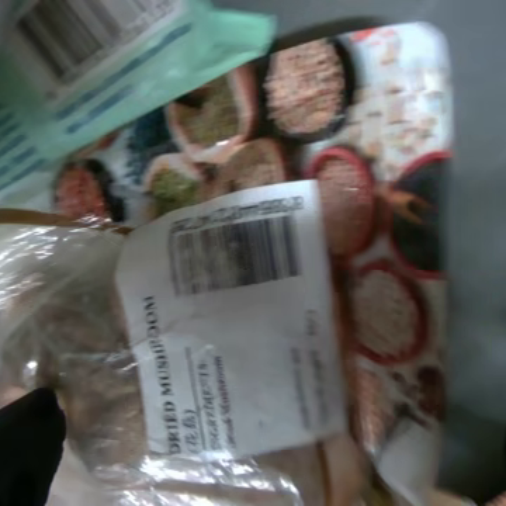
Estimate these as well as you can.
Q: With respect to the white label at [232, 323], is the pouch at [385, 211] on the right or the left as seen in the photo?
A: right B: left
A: A: right
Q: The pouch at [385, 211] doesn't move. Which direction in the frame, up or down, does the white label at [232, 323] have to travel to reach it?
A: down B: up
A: B: up
